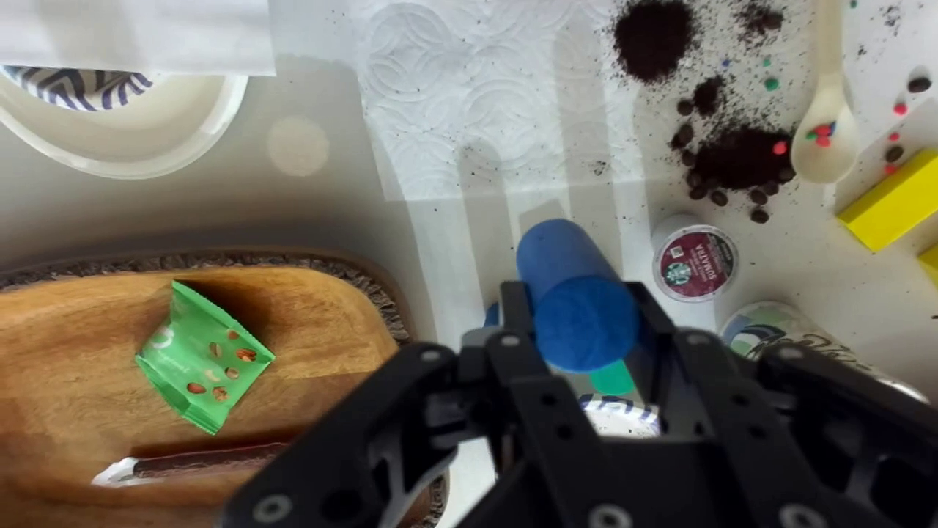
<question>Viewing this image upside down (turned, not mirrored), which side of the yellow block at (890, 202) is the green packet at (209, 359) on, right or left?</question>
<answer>right</answer>
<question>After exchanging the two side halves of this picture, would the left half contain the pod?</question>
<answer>yes</answer>
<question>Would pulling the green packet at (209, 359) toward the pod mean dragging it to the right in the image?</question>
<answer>yes</answer>
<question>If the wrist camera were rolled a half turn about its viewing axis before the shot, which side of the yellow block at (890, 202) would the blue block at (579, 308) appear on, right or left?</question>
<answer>right</answer>
